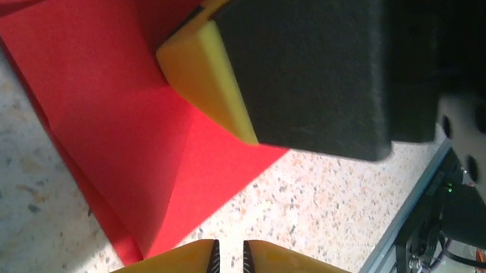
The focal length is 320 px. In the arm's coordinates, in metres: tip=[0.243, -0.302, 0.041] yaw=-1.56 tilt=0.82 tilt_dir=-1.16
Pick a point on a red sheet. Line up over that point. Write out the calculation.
Red sheet: at (154, 167)
Going straight down, the gripper lands at: (171, 220)
Offset right in the picture ≈ -0.006 m
Offset up in the picture ≈ 0.022 m
Picture right, in the arm's axes = (cos(yaw), sin(yaw)) = (cos(-1.56), sin(-1.56)) = (0.011, -1.000)
Picture up, in the arm's axes = (-sin(yaw), cos(yaw)) = (1.000, 0.011)
Move = offset right · picture right + offset up · picture up = -0.006 · (0.011, -1.000) + 0.022 · (1.000, 0.011) = (0.022, 0.006) m
New position = tip + move = (0.243, -0.302) + (0.022, 0.006) = (0.265, -0.296) m
Distance to move = √(0.022² + 0.006²) = 0.023 m
Lined up to begin with (within 0.02 m)? 0.023 ≥ 0.02, so no
